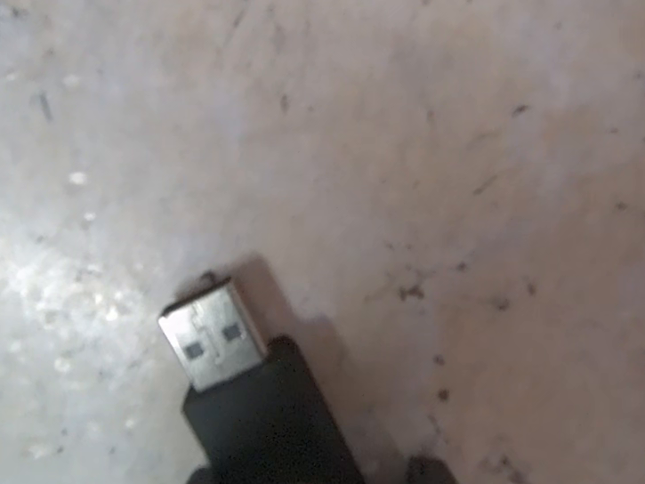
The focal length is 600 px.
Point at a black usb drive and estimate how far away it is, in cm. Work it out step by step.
Pixel: (289, 478)
Endpoints: (217, 477), (333, 419)
Span in pixels = √((333 - 217)² + (477 - 419)²) = 130 px
Actual span ≈ 1.9 cm
Distance = focal length · actual span / span in pixels = 600 · 1.9 / 130 = 8.8 cm
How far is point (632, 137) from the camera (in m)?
0.09
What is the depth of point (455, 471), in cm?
9.7
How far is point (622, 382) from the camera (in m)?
0.09
